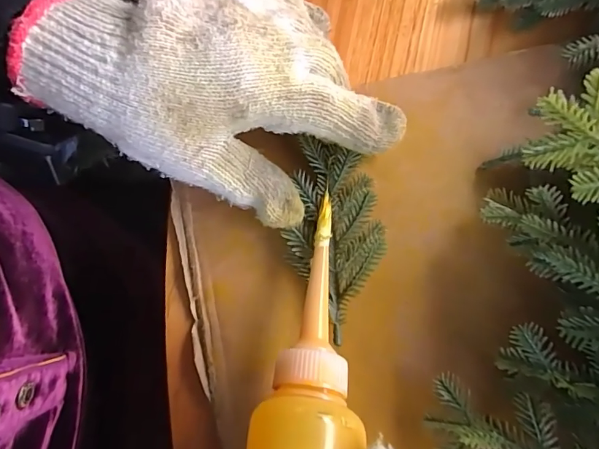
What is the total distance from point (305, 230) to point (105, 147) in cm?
18.1

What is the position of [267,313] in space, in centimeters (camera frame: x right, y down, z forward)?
(-1.6, 4.4, 22.2)

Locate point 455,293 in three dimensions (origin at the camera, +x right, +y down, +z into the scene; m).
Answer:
(0.078, 0.034, 0.226)

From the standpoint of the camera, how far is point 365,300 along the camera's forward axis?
223 mm

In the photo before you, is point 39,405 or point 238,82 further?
point 39,405

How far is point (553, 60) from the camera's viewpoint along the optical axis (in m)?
0.262

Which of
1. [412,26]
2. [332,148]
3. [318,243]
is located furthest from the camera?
[412,26]

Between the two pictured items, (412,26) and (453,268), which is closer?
(453,268)

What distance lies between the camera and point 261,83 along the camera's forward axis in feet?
0.585

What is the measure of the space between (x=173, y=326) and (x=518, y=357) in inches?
6.41

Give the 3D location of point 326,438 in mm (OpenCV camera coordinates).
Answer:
(9, 70, 150)

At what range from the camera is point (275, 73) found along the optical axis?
0.181 m

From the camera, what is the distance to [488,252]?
230 mm

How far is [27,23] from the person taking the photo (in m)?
0.175

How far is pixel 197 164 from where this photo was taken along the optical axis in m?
0.196

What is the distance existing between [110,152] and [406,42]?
22.0 cm

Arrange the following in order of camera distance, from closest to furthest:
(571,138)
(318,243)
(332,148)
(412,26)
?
(571,138)
(318,243)
(332,148)
(412,26)

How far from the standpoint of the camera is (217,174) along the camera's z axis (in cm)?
20.2

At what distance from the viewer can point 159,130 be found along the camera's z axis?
7.17 inches

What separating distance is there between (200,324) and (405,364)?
102 millimetres

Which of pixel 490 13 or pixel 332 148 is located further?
pixel 490 13

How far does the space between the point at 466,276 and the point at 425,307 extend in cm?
2.6

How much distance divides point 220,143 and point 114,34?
6.3cm
